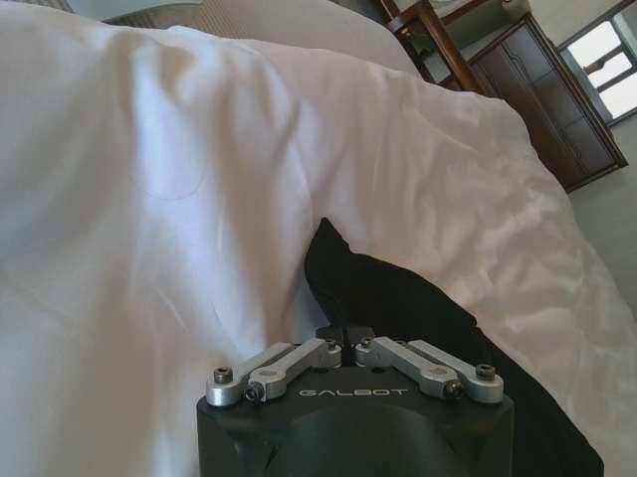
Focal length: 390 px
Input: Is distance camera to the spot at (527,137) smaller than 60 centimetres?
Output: Nope.
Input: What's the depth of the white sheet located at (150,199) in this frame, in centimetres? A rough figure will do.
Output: 17 centimetres.
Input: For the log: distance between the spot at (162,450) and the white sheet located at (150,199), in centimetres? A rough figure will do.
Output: 10 centimetres.
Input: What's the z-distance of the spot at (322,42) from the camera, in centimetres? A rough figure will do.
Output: 89 centimetres.
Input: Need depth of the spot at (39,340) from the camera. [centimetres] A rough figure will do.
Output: 13 centimetres.
